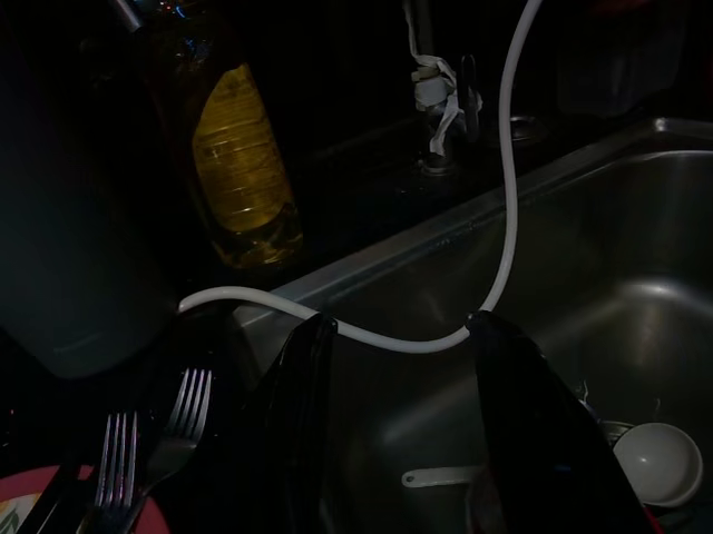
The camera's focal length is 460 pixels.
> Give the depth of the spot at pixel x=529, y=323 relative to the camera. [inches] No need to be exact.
20 inches.
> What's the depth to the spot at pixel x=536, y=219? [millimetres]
472 millimetres.
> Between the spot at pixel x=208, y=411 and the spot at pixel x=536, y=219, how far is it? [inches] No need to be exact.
15 inches.
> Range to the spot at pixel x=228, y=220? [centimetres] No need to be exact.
40 centimetres.
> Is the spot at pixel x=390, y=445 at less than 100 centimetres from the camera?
Yes.
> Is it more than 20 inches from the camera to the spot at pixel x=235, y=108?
No.
